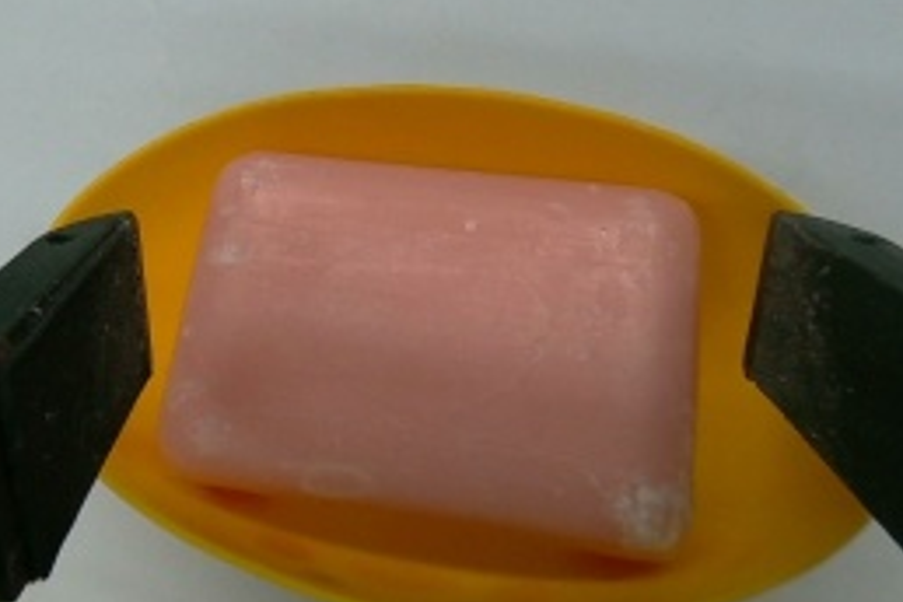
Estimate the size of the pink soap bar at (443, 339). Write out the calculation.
Real size ≈ 7.3 cm
Opposite edges: (189, 296), (689, 381)
Apparent size = √((689 − 189)² + (381 − 296)²) = 507 px
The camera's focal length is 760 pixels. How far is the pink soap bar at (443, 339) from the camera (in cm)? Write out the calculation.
Distance = focal length × real size ÷ apparent size = 760 × 7.3 ÷ 507 = 10.9 cm
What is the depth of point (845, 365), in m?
0.08
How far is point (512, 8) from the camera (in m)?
0.19
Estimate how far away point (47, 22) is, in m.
0.21
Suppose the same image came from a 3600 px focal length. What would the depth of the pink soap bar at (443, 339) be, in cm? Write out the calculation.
Distance = focal length × real size ÷ apparent size = 3600 × 7.3 ÷ 507 = 51.8 cm
